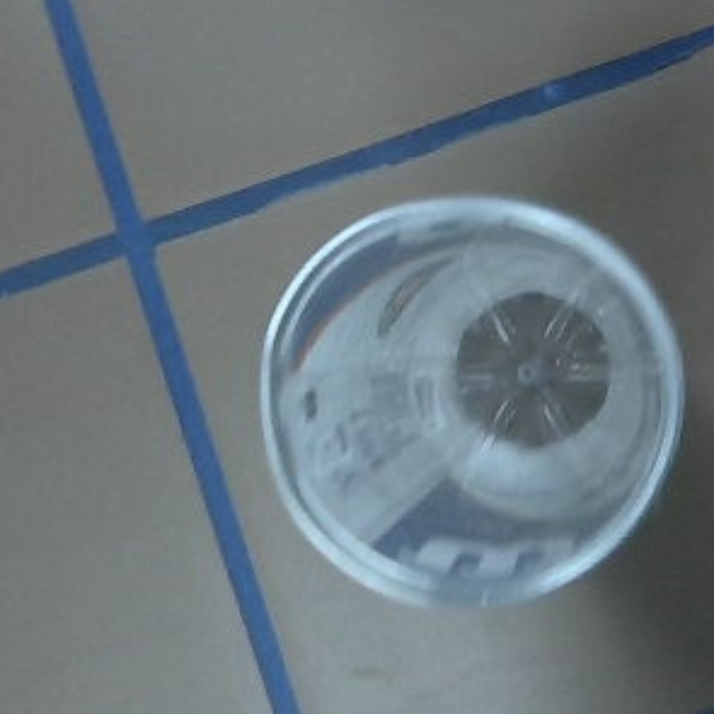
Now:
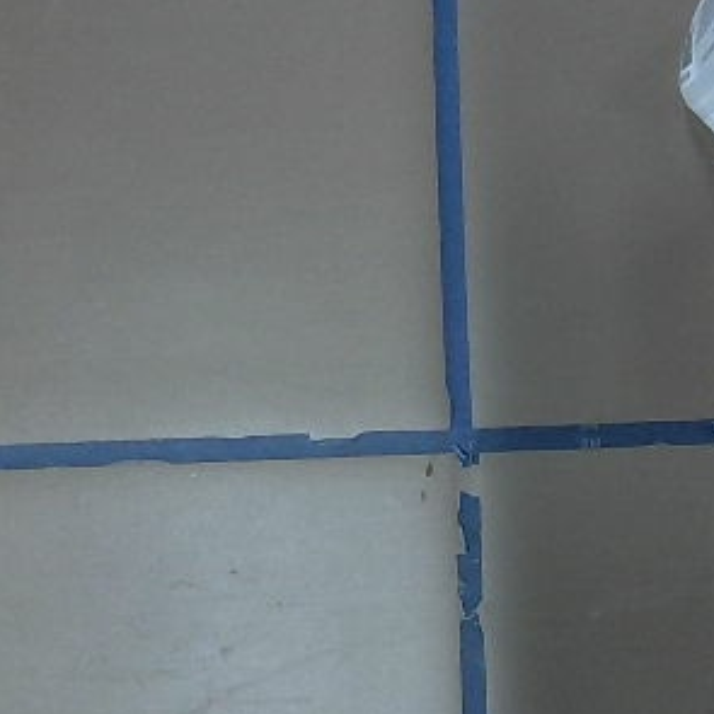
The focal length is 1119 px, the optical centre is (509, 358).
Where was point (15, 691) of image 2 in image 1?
out of view
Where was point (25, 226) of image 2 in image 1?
out of view
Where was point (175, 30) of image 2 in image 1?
out of view
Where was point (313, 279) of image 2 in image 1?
[133, 709]
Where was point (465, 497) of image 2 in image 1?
out of view
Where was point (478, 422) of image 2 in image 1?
out of view
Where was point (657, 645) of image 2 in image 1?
out of view
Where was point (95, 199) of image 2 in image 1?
out of view
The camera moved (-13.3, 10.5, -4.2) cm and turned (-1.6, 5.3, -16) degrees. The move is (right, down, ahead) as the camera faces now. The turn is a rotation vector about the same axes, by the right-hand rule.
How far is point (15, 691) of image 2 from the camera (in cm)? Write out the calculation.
Match in image 1: out of view, so can't triangulate
Depth ≈ 46.3 cm
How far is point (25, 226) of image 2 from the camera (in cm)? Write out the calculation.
Match in image 1: out of view, so can't triangulate
Depth ≈ 45.6 cm
